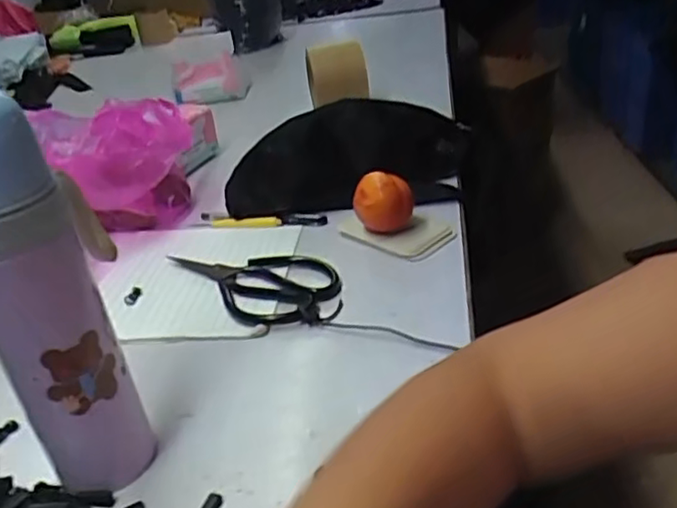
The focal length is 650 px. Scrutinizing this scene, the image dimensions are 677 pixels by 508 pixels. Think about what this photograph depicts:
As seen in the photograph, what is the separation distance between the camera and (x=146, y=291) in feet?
1.970

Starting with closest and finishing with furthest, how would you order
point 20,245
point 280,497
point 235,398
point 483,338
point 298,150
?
1. point 20,245
2. point 483,338
3. point 280,497
4. point 235,398
5. point 298,150

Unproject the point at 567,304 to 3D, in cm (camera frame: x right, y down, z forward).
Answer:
(11.8, 2.6, 33.2)

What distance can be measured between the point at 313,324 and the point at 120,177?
10.60 inches

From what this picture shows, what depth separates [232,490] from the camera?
39.6 cm

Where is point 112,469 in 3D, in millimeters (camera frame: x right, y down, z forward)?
(-144, 137, 412)

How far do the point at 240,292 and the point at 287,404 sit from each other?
0.148 m

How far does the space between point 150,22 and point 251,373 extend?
144.9 cm

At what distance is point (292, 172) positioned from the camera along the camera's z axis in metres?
0.695

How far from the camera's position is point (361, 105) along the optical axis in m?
0.715

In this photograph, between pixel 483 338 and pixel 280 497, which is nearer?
pixel 483 338

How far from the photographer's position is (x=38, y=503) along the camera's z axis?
0.388 m

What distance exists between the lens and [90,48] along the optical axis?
158.3cm

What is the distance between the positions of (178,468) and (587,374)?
0.259m

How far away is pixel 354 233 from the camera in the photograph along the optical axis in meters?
0.653

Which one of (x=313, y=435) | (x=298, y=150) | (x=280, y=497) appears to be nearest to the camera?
(x=280, y=497)

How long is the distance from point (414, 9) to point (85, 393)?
1.500 meters

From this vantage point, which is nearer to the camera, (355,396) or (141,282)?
(355,396)

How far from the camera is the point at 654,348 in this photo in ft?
0.961

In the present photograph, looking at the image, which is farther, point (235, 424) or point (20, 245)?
point (235, 424)

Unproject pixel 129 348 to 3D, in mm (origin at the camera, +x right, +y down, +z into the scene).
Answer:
(-172, 78, 530)

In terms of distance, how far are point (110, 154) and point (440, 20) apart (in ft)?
3.917

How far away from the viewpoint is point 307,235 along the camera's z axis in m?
0.673
